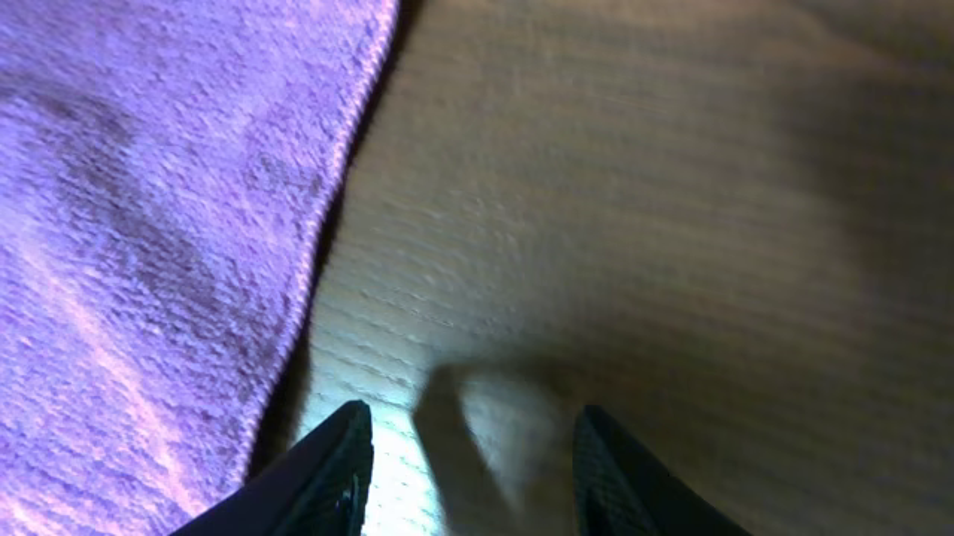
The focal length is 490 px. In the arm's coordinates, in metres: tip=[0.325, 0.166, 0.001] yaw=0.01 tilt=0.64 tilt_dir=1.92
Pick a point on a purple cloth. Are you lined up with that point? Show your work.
Purple cloth: at (181, 103)
Going straight down, the gripper lands at: (485, 433)
Offset right in the picture: about -0.087 m
Offset up in the picture: about 0.087 m
Picture right, in the arm's axes = (cos(yaw), sin(yaw)) = (cos(0.01), sin(0.01)) = (1.000, 0.010)
Picture up, in the arm's axes = (-sin(yaw), cos(yaw)) = (-0.010, 1.000)
Move = offset right * picture right + offset up * picture up = -0.087 * (1.000, 0.010) + 0.087 * (-0.010, 1.000) = (-0.088, 0.086) m
Target = tip + move = (0.325, 0.166) + (-0.088, 0.086) = (0.237, 0.252) m
Distance to move = sqrt((-0.088)^2 + 0.086^2) = 0.123 m
Lined up (within 0.02 m)? 0.123 >= 0.02, so no
